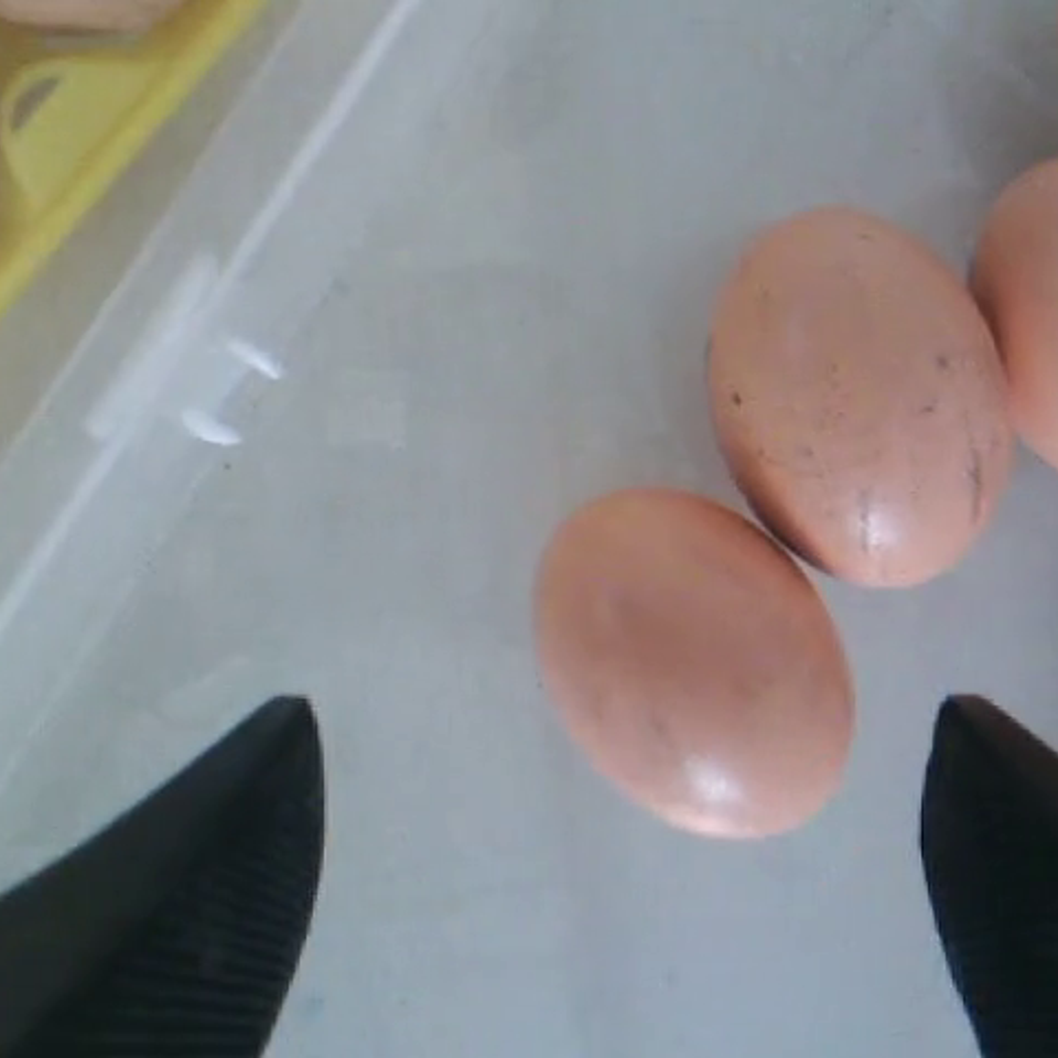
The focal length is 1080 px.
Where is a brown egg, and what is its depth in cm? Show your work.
Location: (693, 660)
Endpoints: (606, 499), (782, 830)
Size in the image = √((782 - 606)² + (830 - 499)²) = 375 px
True size ≈ 5.3 cm
Distance from the camera = focal length · true size / size in the image = 1080 · 5.3 / 375 = 15.3 cm
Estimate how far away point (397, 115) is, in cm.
18.4
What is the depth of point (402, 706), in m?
0.19
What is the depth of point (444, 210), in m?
0.19
